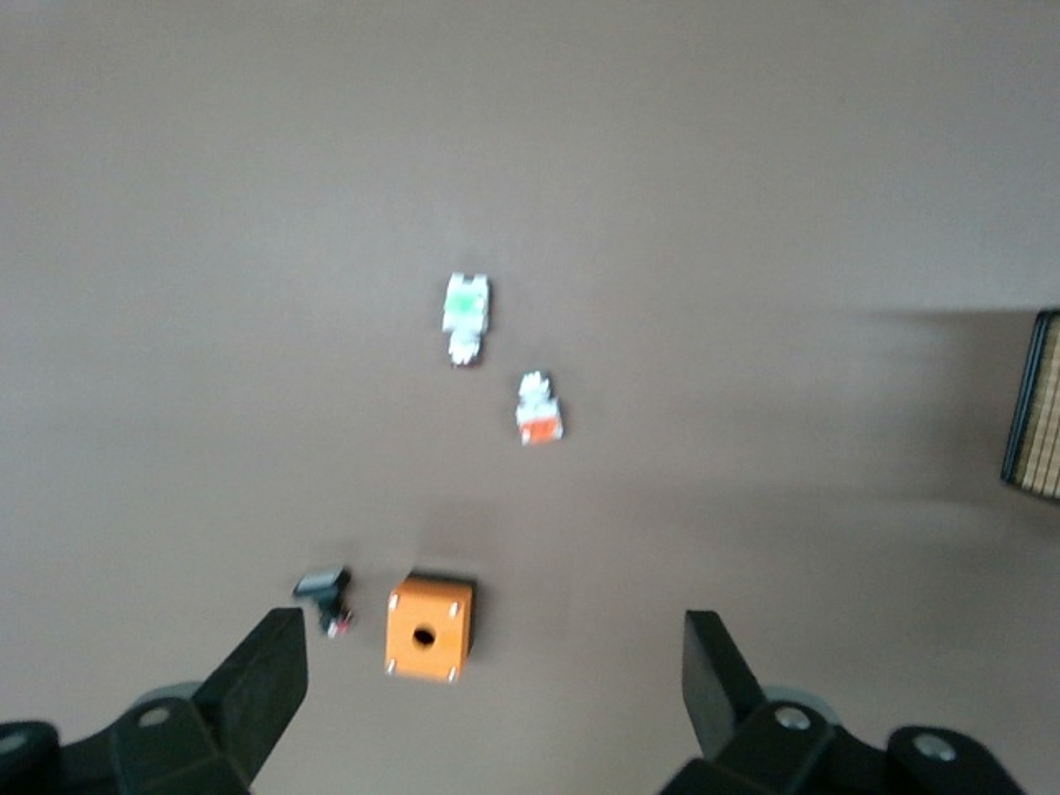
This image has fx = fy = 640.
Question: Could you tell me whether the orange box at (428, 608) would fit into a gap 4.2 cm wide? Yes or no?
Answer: no

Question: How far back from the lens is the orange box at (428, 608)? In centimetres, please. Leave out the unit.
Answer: 59.3

